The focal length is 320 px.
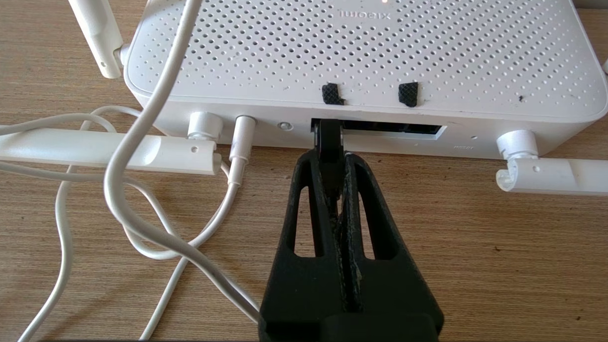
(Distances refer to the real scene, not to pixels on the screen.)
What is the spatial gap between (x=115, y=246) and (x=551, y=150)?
199 millimetres

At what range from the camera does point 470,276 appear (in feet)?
0.430

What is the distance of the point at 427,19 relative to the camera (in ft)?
0.449

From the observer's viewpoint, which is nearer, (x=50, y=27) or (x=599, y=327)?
(x=599, y=327)

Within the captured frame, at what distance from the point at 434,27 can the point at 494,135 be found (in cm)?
5.2

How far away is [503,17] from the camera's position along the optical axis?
0.137 meters

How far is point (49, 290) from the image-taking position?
0.126 metres

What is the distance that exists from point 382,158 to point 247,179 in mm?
63

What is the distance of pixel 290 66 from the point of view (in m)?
0.127

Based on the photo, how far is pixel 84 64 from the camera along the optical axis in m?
0.175

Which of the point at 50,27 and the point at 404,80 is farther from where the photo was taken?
the point at 50,27

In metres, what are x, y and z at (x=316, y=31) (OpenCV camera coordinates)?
(0.005, -0.058, 0.135)

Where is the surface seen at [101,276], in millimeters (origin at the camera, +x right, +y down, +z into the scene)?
(-82, 43, 128)

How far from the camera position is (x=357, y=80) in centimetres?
12.5

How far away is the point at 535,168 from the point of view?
4.77 inches

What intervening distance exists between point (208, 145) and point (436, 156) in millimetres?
102

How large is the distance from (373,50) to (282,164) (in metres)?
0.063

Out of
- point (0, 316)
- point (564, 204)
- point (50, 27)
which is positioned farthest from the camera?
point (50, 27)

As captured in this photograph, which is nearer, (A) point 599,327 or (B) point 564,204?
(A) point 599,327

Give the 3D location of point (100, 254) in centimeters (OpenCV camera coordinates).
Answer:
(-8.5, 3.5, 13.2)

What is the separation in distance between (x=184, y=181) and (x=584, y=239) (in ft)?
0.584

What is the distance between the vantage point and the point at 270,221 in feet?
0.455

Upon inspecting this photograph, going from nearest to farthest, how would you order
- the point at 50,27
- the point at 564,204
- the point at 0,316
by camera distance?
the point at 0,316 → the point at 564,204 → the point at 50,27
